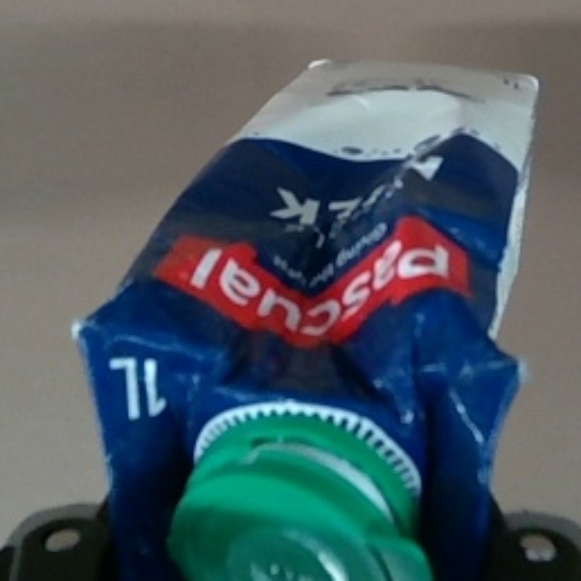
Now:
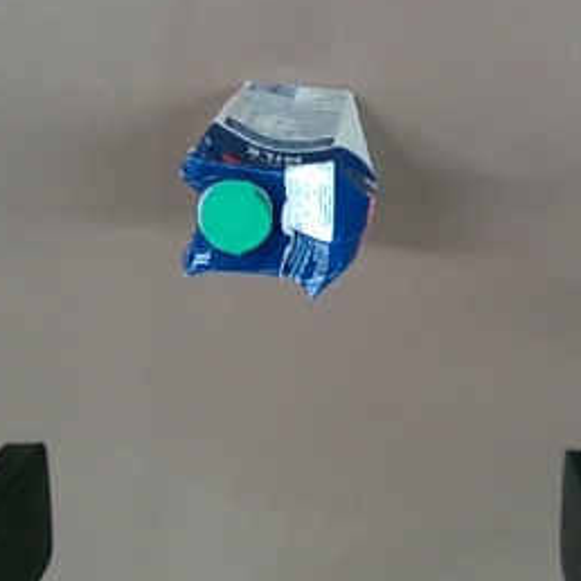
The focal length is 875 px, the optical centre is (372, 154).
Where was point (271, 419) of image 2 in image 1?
hidden
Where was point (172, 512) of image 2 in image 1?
hidden
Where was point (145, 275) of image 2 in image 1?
hidden
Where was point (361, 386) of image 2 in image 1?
[535, 318]
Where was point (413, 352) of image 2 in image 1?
out of view
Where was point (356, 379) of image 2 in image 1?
[529, 311]
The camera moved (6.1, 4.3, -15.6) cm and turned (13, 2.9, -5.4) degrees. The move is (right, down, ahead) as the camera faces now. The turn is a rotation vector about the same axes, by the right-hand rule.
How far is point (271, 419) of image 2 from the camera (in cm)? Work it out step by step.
In image 1: hidden, so can't triangulate
Estimated depth ~ 62.1 cm
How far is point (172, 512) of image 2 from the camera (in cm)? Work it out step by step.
In image 1: hidden, so can't triangulate
Estimated depth ~ 63.8 cm
